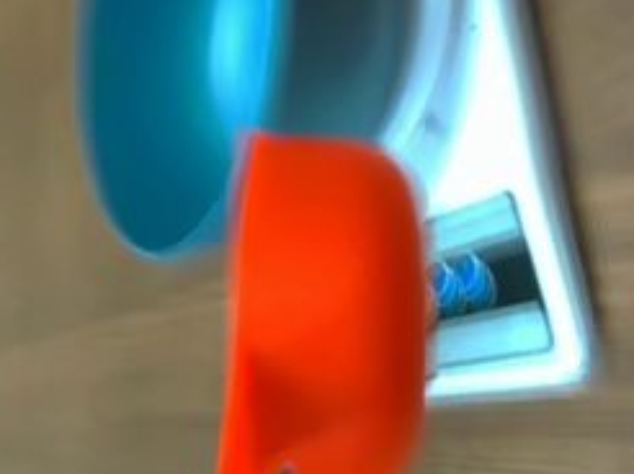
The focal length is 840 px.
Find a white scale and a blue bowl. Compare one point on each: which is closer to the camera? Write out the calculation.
White scale: pixel (470, 124), depth ≈ 28.0 cm
Blue bowl: pixel (240, 21), depth ≈ 37.0 cm
Depths: 28.0 < 37.0
Closer to the camera: white scale
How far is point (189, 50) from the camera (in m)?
0.38
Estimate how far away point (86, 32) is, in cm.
36.6
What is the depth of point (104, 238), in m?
0.62
